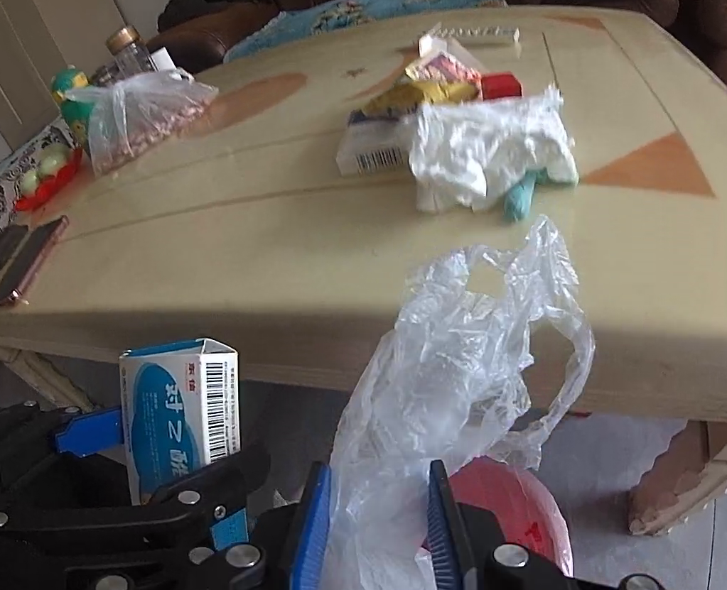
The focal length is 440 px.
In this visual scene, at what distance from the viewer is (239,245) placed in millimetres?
313

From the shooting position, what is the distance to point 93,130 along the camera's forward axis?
1.907 feet

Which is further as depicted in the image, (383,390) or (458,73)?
(458,73)

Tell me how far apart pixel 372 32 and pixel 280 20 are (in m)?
1.00

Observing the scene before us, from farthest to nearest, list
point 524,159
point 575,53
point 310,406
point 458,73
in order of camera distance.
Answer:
1. point 310,406
2. point 575,53
3. point 458,73
4. point 524,159

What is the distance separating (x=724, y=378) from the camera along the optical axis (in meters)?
0.18

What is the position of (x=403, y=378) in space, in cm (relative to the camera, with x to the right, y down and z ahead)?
(1.1, 2.3, 12.0)

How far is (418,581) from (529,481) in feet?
0.84

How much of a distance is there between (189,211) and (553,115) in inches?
12.62

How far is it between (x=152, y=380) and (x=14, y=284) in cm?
44.9

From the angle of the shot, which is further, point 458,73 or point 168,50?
point 168,50

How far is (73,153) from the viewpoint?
29.08 inches

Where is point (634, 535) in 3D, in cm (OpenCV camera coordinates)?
(38.2, 32.1, 45.4)

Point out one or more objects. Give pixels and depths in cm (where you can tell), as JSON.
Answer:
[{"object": "remote", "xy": [471, 33], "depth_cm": 50.6}, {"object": "crumpled clear plastic bag", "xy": [439, 426]}]

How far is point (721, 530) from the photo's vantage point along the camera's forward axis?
0.40 metres

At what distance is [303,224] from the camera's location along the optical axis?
0.998 feet

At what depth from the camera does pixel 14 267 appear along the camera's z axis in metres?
0.46

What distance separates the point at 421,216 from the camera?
274mm
